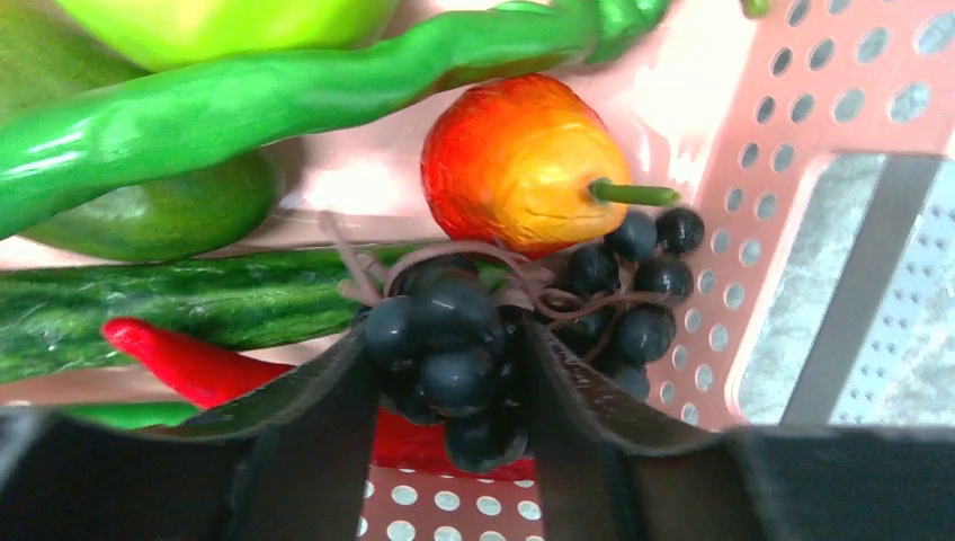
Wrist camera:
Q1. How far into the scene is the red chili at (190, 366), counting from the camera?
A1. ~13.0 centimetres

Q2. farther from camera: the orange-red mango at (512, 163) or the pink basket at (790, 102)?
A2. the pink basket

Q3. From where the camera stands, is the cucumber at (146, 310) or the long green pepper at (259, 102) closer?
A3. the long green pepper

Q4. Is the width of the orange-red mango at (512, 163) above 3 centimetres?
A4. yes

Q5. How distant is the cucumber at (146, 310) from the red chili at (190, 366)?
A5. ~2.5 centimetres

